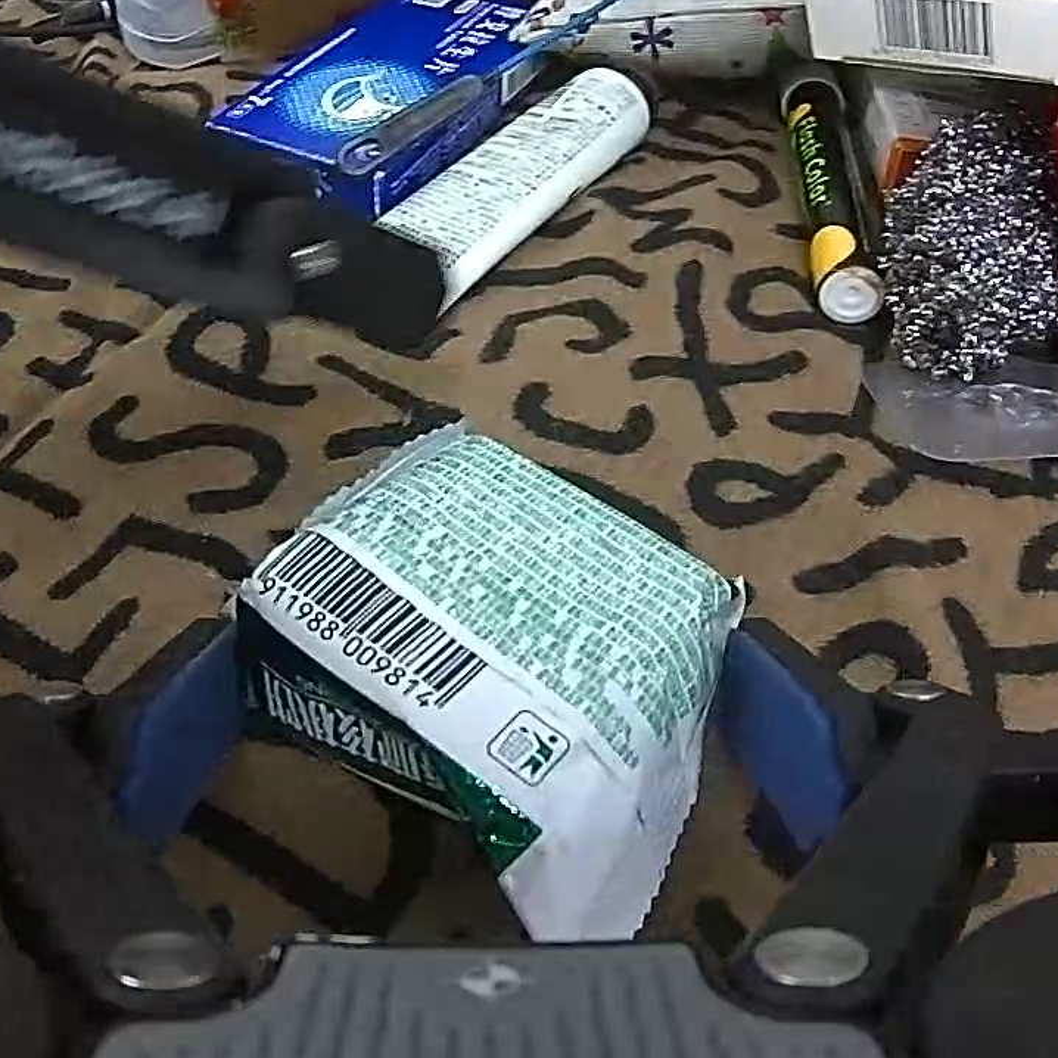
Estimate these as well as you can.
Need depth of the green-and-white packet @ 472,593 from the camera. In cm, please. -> 12.7 cm
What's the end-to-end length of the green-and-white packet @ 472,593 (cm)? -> 5.9 cm
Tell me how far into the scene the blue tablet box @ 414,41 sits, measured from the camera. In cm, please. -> 31.8 cm
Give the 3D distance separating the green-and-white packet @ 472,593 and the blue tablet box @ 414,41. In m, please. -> 0.229 m
